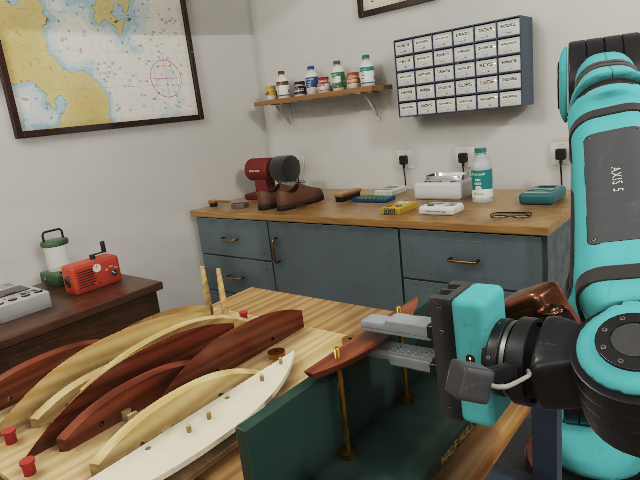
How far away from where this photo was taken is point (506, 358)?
1.320ft

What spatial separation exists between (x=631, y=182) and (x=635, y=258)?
9.9 centimetres

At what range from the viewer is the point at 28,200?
1.938 metres

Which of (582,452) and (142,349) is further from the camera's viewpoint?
(582,452)

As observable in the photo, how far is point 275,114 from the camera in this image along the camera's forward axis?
2.790 meters

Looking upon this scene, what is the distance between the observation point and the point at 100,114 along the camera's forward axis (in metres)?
2.121

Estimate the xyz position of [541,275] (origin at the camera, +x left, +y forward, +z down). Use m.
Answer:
(-0.639, 1.527, 0.102)

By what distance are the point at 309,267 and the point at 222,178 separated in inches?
32.19

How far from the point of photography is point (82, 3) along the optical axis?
2.037 m

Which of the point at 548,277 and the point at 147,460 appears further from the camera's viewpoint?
the point at 548,277

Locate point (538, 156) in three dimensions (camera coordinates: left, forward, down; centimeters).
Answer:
(-83.1, 201.4, -31.8)

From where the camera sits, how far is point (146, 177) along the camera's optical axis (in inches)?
90.89

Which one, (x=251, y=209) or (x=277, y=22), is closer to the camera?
(x=251, y=209)

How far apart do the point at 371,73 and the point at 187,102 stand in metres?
0.855

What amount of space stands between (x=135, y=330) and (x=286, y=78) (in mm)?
2024

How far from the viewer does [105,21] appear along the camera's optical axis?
6.932ft

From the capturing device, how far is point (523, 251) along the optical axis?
1.538 m

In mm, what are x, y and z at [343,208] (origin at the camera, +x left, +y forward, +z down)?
(-93, 2087, -124)

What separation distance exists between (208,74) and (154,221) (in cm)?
75.9

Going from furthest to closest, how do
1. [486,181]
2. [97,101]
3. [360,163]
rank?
[360,163]
[97,101]
[486,181]

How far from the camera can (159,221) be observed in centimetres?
237.3

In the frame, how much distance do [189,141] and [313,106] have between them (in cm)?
62.9

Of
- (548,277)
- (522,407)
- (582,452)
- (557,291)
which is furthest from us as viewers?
(548,277)
